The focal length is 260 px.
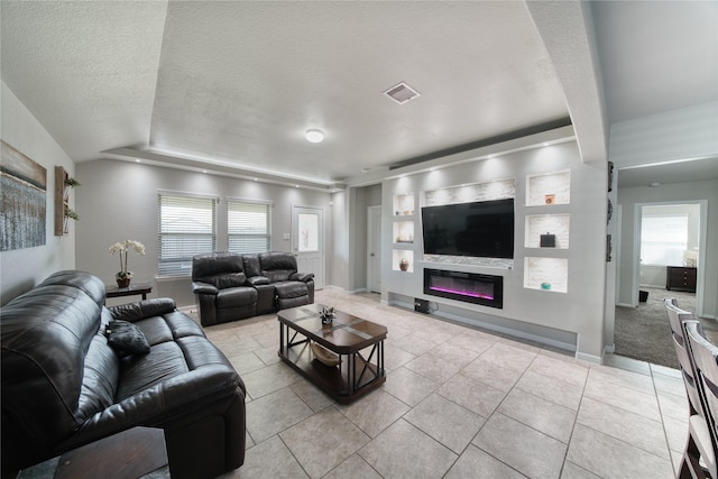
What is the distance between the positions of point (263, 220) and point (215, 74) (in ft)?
12.7

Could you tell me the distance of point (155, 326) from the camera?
2.64 meters

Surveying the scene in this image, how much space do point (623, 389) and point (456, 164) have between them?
10.8 ft

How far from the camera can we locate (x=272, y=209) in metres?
5.95

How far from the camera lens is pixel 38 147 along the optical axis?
232 cm

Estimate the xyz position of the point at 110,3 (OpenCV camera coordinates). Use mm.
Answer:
(-1218, -1155, 1266)

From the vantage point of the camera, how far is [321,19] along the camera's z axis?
5.36ft

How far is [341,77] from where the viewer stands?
7.41 ft

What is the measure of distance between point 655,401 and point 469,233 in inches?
99.9

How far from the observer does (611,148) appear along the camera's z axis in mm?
3117

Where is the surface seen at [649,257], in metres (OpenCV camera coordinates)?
(8.21, 0.51, 7.31)

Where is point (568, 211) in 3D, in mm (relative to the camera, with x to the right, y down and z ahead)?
(2565, -344, 3164)

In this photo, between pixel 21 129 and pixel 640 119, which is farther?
pixel 640 119

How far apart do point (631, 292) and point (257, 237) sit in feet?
26.0

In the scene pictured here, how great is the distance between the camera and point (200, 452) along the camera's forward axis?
1415 millimetres

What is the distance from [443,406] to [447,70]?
111 inches

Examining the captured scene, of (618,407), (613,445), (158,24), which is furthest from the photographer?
(618,407)

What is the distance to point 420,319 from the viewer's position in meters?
4.45

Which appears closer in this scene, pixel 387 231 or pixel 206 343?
pixel 206 343

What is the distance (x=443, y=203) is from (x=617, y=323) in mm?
3472

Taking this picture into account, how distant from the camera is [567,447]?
1.77m

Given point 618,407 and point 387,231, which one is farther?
point 387,231

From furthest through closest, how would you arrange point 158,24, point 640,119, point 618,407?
point 640,119 > point 618,407 > point 158,24
